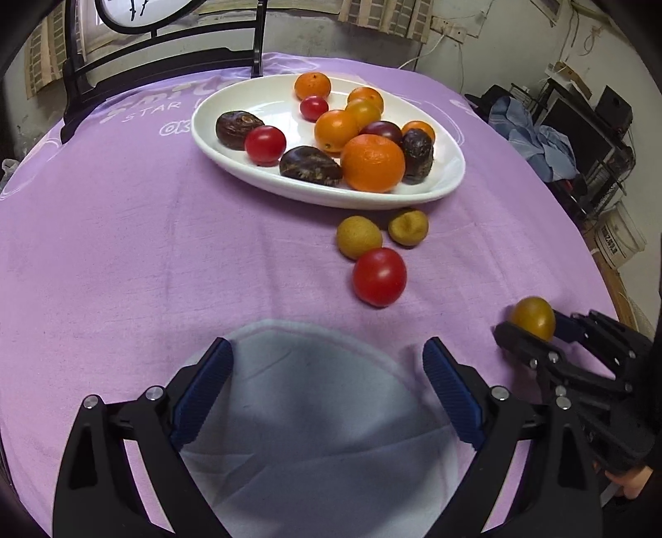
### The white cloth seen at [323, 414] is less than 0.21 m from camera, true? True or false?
true

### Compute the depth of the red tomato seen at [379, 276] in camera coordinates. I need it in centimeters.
12 cm

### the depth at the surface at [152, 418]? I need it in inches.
2 in

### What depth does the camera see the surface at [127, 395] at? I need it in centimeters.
9 cm

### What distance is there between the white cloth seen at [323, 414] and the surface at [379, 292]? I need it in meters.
0.07 m

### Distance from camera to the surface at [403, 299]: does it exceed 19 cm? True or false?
false

